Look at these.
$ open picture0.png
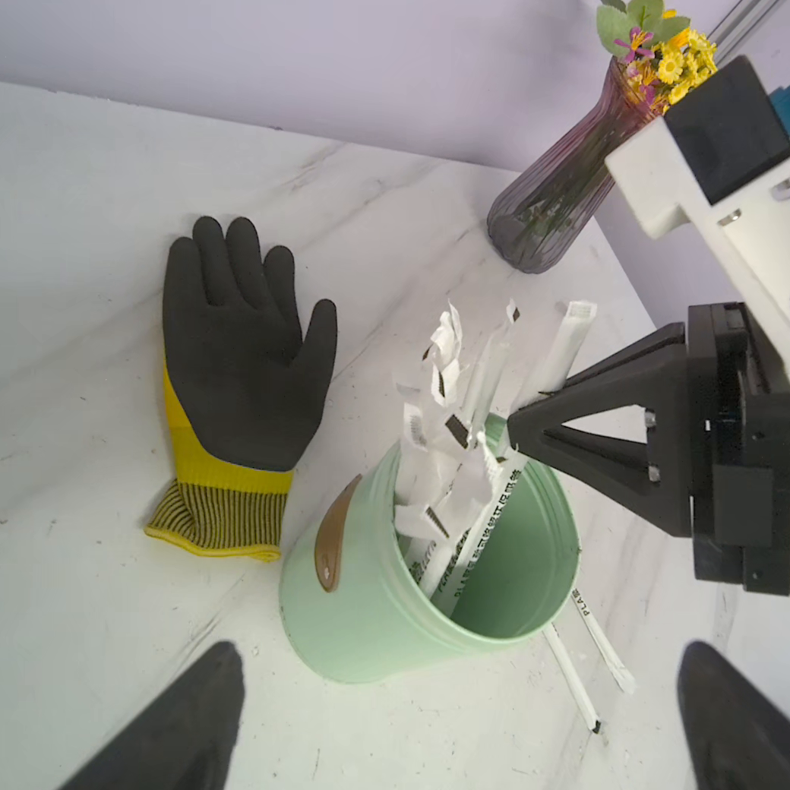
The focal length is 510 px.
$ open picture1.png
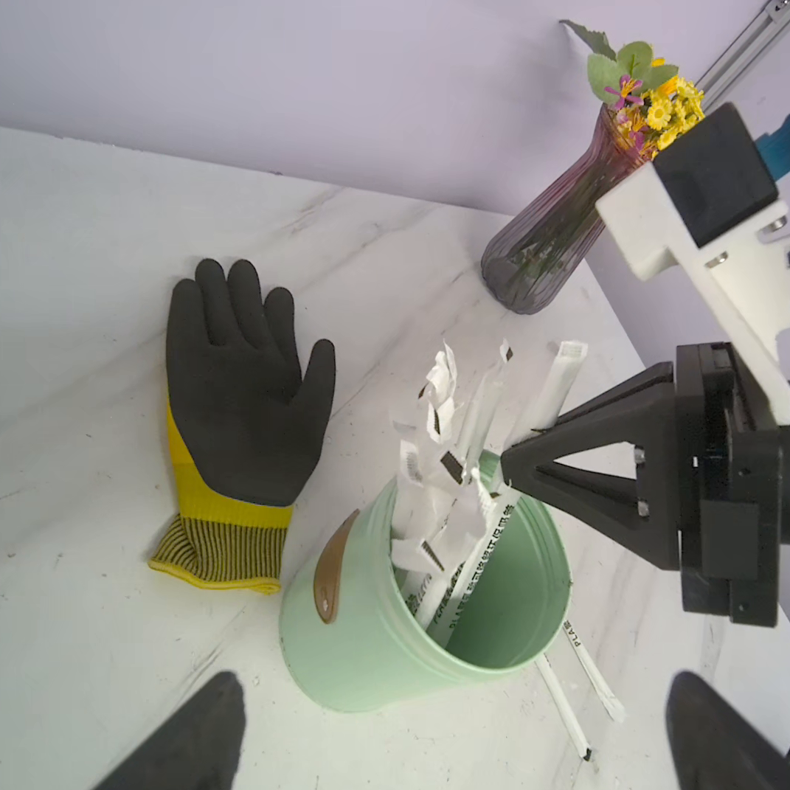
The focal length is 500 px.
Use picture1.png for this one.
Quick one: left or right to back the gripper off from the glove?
Right.

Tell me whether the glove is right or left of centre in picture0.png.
Left.

